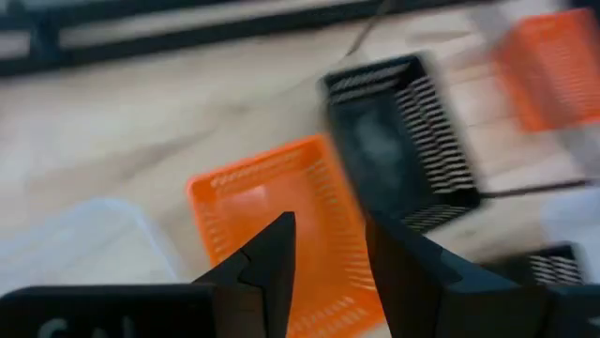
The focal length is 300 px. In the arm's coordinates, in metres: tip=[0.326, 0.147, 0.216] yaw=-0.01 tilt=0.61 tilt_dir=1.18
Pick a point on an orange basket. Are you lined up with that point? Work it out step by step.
Orange basket: pixel (245, 201)
Where the gripper would land if it went straight down: (260, 233)
Offset right in the image ~ -0.018 m
Offset up in the image ~ 0.032 m
Image right, in the arm's axes = (cos(yaw), sin(yaw)) = (cos(-0.01), sin(-0.01)) = (1.000, -0.010)
Image up, in the arm's axes = (-sin(yaw), cos(yaw)) = (0.010, 1.000)
Move = offset right * image right + offset up * image up = -0.018 * (1.000, -0.010) + 0.032 * (0.010, 1.000) = (-0.018, 0.032) m
Goal = tip + move = (0.326, 0.147) + (-0.018, 0.032) = (0.308, 0.179) m
Length of the move = sqrt((-0.018)**2 + 0.032**2) = 0.037 m
Lined up (within 0.02 m)? 0.037 >= 0.02, so no
